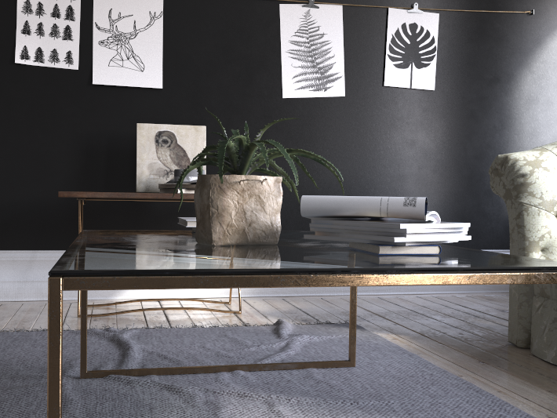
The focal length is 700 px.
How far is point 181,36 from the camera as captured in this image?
4.75 m

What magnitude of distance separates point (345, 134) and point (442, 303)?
1.37 m

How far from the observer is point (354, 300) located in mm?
2851

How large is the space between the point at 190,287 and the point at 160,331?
7.78 ft

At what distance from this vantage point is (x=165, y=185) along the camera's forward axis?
4193 mm

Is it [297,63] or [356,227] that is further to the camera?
[297,63]

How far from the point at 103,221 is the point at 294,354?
6.86 ft

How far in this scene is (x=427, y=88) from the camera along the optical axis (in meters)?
5.16

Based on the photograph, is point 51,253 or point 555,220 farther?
point 51,253

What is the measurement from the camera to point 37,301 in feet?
14.8

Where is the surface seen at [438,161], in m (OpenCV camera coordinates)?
(1.20, -0.35, 5.21)

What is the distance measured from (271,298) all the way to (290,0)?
82.4 inches

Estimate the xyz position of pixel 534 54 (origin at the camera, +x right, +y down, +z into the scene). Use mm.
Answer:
(1978, -1193, 5384)

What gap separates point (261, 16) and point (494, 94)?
74.0 inches

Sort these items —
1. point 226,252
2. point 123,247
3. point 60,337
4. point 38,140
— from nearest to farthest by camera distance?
1. point 60,337
2. point 226,252
3. point 123,247
4. point 38,140

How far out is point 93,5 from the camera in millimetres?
4609

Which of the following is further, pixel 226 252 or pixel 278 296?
pixel 278 296

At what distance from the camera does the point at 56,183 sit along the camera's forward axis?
4.58m

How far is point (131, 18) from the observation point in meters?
4.67

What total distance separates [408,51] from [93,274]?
14.1 feet

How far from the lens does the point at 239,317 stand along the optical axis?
4.03 meters

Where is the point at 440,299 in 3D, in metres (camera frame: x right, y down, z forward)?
(1.14, 0.64, 4.88)

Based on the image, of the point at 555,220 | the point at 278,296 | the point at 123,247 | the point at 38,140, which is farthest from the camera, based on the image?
the point at 278,296
